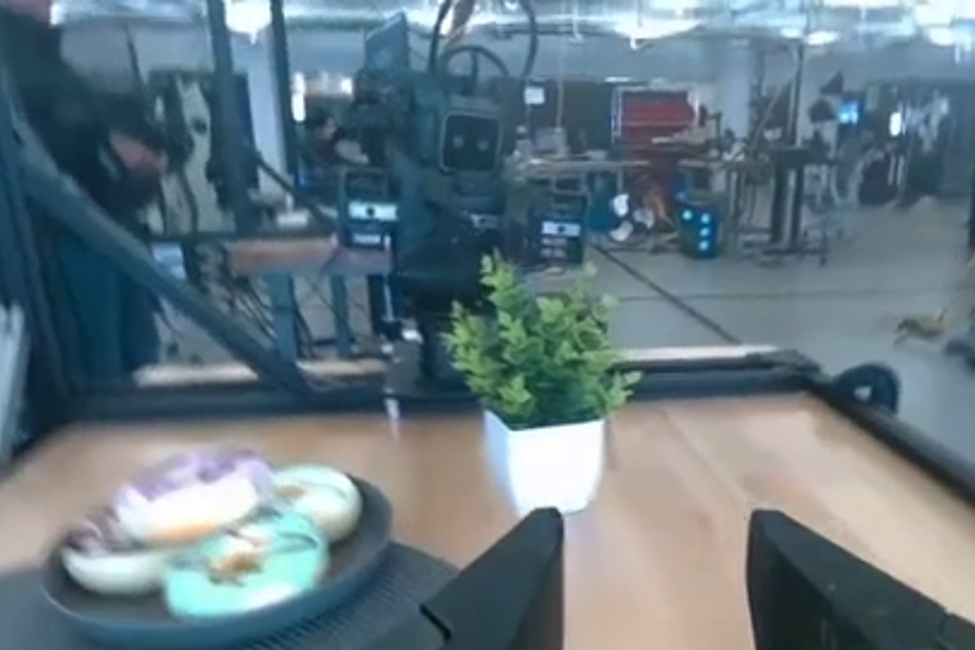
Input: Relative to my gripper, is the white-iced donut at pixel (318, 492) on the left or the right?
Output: left
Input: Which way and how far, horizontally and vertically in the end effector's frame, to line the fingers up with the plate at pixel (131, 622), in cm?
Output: 24.6 left / 18.2 down
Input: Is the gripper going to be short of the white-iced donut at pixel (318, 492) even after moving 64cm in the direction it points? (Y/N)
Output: N
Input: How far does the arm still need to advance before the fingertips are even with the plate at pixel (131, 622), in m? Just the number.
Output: 0.256
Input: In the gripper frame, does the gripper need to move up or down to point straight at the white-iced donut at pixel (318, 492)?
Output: down
